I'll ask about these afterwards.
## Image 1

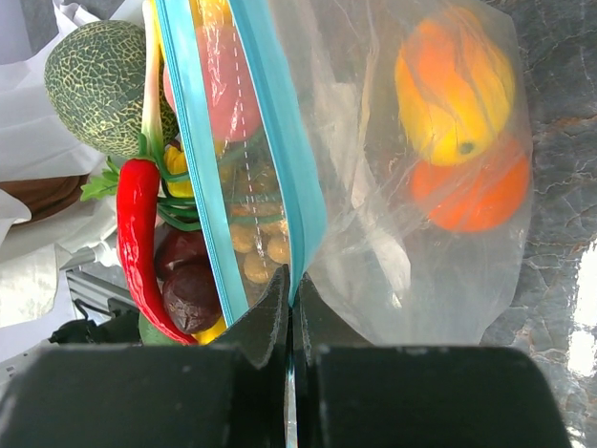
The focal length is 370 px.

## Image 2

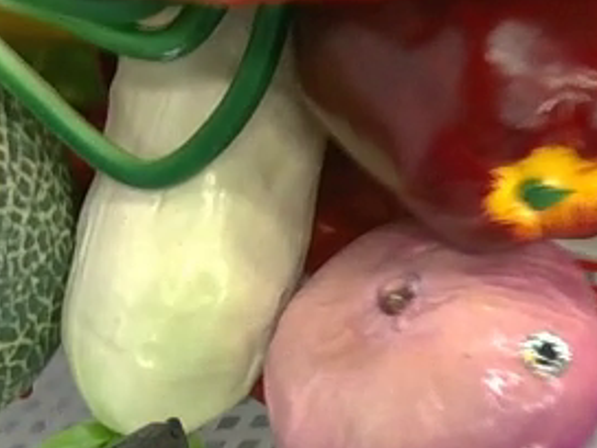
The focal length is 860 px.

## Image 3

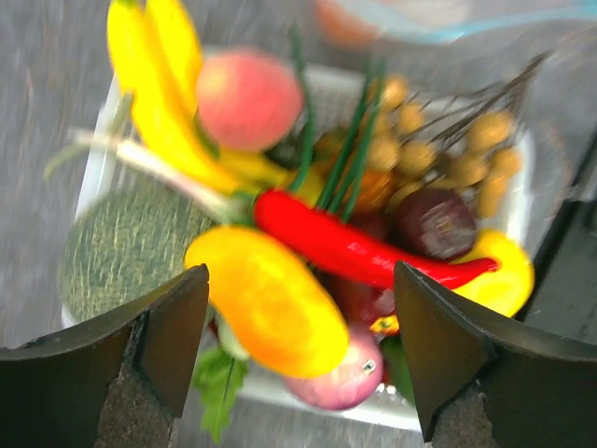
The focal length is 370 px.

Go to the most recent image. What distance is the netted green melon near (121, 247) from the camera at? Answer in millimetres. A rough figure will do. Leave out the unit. 221
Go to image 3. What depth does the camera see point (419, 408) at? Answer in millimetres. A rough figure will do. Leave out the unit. 114
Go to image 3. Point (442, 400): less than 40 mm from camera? No.
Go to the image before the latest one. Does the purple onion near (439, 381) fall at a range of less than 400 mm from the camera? Yes.
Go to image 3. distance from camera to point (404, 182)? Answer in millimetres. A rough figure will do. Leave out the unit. 278
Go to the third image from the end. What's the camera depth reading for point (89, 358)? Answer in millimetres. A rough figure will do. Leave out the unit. 33
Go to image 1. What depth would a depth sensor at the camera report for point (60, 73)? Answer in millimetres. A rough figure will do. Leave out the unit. 297
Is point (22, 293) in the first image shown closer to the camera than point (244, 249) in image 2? No.
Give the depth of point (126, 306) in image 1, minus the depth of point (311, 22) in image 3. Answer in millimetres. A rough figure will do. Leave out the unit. 328
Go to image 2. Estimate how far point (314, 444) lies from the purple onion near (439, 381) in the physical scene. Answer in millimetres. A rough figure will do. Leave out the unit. 31
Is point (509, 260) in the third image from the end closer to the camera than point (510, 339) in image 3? No.
